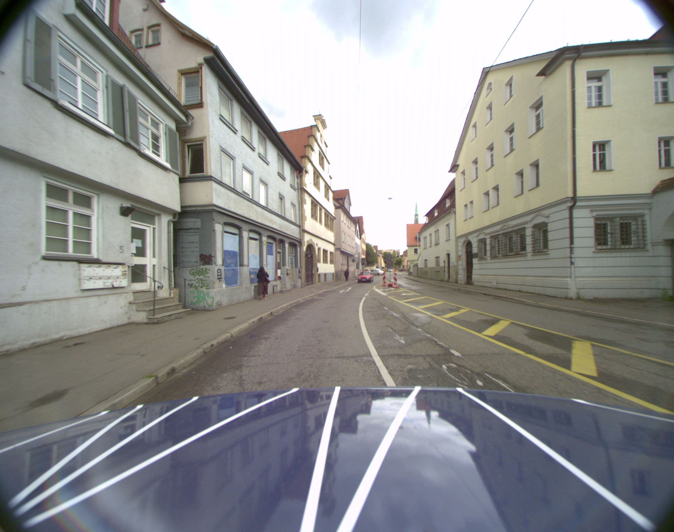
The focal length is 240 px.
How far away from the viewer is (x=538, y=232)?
12429 millimetres

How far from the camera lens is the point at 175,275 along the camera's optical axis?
9038mm

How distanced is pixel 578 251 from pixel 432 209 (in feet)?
70.2

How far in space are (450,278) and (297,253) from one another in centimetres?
1668

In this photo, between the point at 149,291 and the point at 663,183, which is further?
the point at 663,183

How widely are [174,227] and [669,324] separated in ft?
53.1

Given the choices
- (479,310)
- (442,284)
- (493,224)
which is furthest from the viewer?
(442,284)

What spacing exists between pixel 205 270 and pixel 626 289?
17.5m

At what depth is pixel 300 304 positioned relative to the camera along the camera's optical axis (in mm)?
12028

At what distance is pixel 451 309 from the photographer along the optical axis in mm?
9770

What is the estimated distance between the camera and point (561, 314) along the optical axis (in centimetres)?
857

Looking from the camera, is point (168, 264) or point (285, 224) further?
point (285, 224)

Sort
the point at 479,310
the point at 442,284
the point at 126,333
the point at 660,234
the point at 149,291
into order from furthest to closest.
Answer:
the point at 442,284
the point at 660,234
the point at 479,310
the point at 149,291
the point at 126,333

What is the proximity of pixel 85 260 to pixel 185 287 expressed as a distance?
9.78 feet

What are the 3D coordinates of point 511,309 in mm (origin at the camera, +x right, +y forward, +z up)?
(7101, 9709, -1666)

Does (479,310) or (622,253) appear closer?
(479,310)

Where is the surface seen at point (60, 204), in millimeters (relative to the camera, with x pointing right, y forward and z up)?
(-6008, 5120, 1391)

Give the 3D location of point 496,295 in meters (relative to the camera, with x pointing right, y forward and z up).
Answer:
(9.00, 13.52, -1.52)

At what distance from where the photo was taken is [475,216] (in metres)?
19.4

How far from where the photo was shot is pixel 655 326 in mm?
6713

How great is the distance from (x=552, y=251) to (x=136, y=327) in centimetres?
1698

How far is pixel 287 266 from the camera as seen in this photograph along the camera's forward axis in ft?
52.2

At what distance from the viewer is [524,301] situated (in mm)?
11139
